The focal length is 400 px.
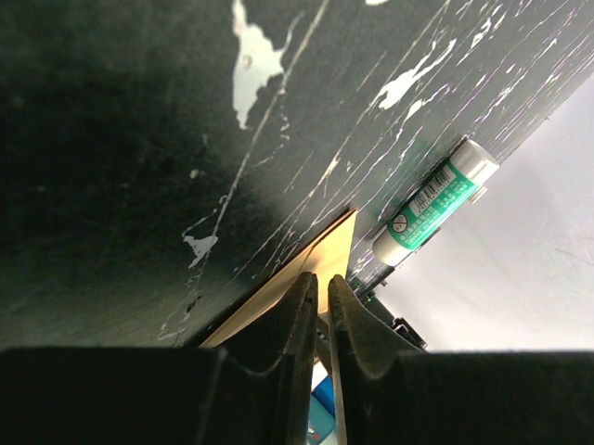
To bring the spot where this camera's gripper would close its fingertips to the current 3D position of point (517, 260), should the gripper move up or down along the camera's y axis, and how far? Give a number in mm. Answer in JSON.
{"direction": "down", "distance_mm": 53}

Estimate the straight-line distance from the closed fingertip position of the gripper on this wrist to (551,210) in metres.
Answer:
0.686

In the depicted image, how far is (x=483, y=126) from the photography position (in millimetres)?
183

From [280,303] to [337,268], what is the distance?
7.4 centimetres

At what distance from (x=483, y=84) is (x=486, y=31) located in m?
0.039

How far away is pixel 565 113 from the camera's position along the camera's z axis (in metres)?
0.612

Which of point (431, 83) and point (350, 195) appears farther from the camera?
point (350, 195)

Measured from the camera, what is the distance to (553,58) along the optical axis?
177mm

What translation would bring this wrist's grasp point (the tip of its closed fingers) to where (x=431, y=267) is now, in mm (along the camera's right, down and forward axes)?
(292, 81, 726)

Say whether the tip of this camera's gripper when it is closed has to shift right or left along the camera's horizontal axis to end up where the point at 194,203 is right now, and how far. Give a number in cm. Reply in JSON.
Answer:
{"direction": "left", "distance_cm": 2.2}

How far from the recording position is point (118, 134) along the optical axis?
37mm

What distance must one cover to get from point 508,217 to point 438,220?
2.046 feet

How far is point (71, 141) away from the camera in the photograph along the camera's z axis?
0.034m

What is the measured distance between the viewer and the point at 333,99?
0.060 meters

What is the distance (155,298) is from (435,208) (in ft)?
0.499

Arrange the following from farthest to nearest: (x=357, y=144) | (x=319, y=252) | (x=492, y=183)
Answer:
(x=492, y=183)
(x=319, y=252)
(x=357, y=144)

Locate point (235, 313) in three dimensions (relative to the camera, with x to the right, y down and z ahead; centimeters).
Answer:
(-1.8, 2.7, 11.8)

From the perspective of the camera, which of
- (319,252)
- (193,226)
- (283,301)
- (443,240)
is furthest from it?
(443,240)

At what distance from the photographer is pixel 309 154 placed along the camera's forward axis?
6.9 centimetres

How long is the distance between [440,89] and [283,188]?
48mm

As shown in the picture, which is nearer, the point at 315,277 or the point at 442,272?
the point at 315,277

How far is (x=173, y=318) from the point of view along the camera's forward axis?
8.5cm

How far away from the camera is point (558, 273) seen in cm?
69.7

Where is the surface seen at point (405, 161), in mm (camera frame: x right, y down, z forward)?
(34, -19, 125)

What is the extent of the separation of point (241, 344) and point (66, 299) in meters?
0.036

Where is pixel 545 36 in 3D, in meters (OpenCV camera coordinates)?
(0.085, -0.064, 0.131)

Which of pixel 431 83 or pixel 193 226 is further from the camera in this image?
pixel 431 83
